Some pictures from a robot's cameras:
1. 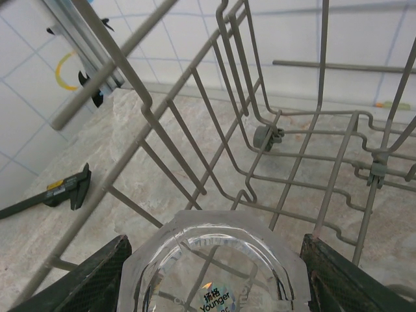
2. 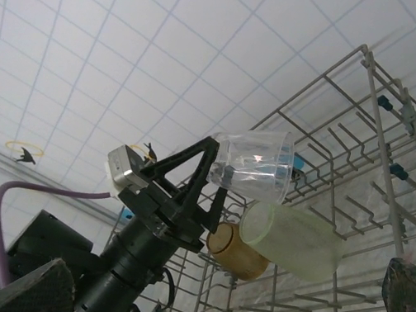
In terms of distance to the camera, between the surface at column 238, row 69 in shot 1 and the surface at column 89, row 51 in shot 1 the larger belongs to the surface at column 89, row 51 in shot 1.
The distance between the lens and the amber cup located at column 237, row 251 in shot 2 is 44 cm.
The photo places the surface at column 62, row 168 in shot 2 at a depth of 88 cm.
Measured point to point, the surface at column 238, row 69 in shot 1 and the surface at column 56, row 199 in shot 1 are 32 cm apart.
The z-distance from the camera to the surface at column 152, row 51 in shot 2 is 53 cm.
